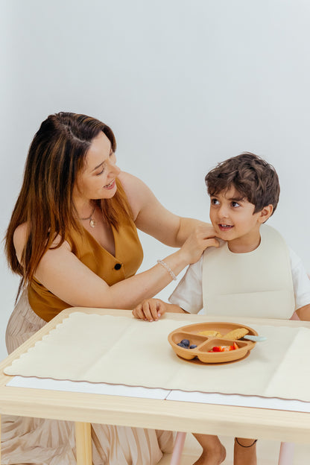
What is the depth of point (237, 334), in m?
2.448
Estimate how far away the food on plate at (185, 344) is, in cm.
243.5
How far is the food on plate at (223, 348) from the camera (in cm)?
239.2
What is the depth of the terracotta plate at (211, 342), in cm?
241.9
